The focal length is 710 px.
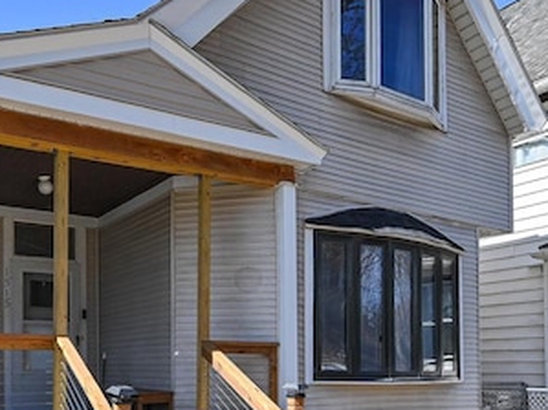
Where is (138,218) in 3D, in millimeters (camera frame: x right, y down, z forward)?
(-1646, 171, 8527)

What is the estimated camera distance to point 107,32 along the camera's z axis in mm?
5878

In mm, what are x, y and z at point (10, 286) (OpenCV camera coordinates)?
(-3323, 1030, 8806)

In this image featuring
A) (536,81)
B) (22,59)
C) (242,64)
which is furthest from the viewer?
(536,81)

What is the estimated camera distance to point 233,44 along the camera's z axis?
24.7ft

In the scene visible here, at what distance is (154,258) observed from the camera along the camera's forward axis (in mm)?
8046

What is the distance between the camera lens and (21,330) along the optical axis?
8.91 metres

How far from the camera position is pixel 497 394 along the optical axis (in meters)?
11.2

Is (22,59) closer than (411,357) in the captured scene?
Yes

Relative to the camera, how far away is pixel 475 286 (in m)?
9.33

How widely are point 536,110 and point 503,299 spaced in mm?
3629

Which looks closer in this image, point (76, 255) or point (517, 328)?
point (76, 255)

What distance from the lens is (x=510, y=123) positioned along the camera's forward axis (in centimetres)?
1011

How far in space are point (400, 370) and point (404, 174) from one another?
7.80 feet

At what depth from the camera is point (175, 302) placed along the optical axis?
7512mm

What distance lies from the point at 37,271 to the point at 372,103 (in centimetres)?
476

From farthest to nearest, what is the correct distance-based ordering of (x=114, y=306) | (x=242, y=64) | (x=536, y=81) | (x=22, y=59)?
1. (x=536, y=81)
2. (x=114, y=306)
3. (x=242, y=64)
4. (x=22, y=59)

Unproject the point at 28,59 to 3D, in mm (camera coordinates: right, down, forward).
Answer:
(-1910, -1128, 5498)

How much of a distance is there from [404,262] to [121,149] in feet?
12.5

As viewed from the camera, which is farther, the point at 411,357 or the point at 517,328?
the point at 517,328

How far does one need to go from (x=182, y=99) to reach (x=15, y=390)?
4.54 m

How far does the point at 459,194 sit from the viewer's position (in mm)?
9375

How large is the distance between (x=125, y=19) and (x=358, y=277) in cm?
373
